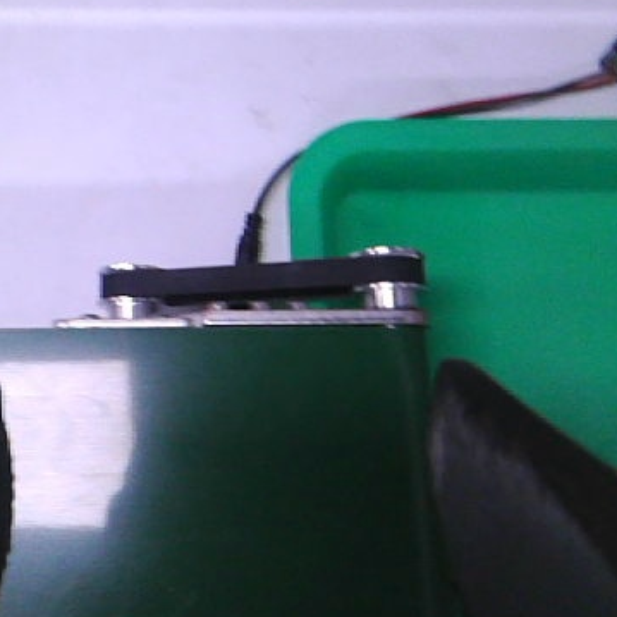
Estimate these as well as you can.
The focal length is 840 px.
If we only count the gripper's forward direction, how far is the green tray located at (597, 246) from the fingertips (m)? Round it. ~0.24 m
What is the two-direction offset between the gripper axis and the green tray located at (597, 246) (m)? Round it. right: 0.16 m, then down: 0.07 m
